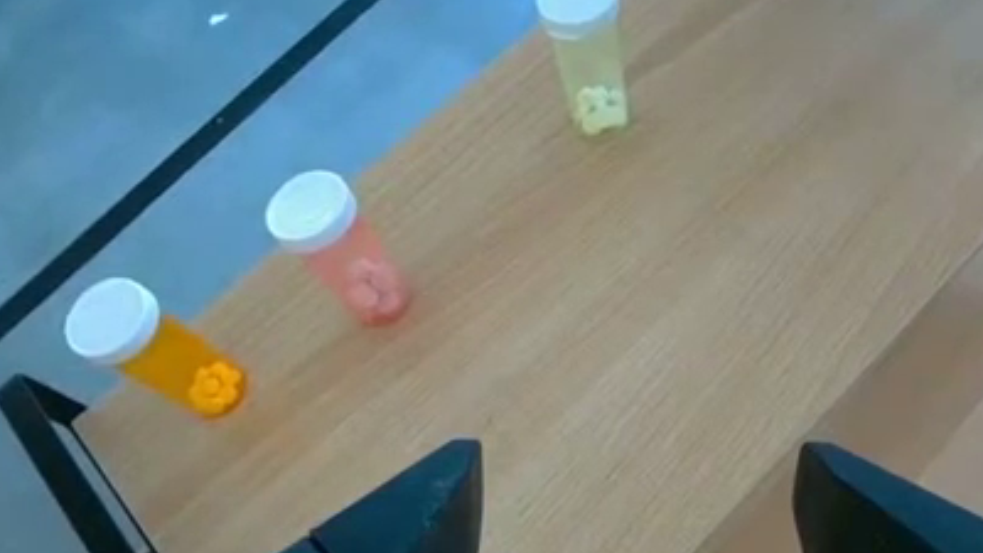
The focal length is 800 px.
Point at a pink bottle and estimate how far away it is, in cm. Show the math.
Position in the image: (320, 229)
Edges: (318, 274), (368, 223)
Size in pixels = √((368 - 318)² + (274 - 223)²) = 71 px
True size ≈ 2.3 cm
Distance = focal length · true size / size in pixels = 800 · 2.3 / 71 = 25.9 cm
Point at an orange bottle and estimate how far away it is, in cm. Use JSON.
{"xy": [124, 335], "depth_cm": 23.5}
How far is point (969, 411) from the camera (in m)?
0.39
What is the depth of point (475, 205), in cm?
30.5
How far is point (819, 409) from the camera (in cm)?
25.2
